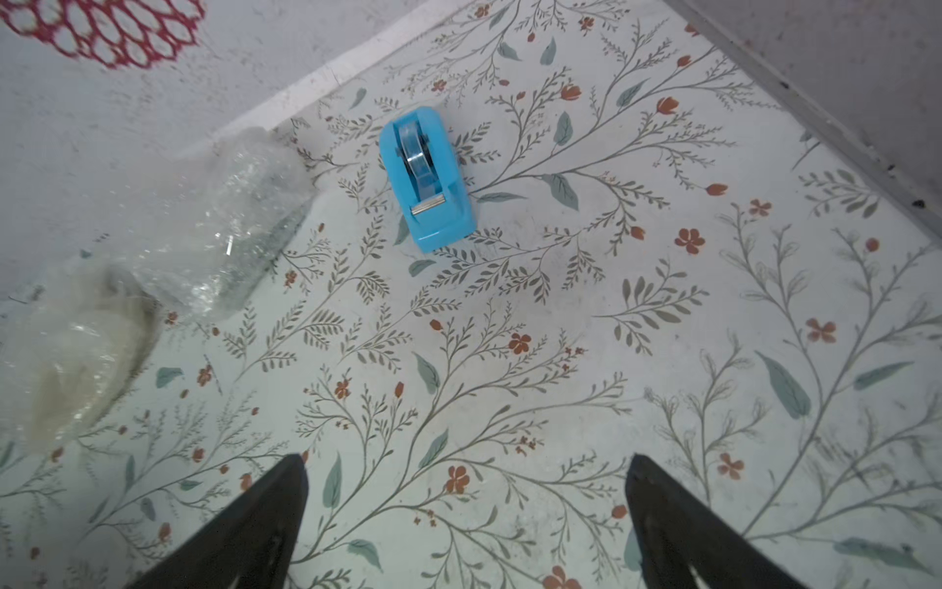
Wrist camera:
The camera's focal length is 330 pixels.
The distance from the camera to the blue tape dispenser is 24.4 cm.
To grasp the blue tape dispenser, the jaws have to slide left.
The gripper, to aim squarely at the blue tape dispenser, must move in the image up.
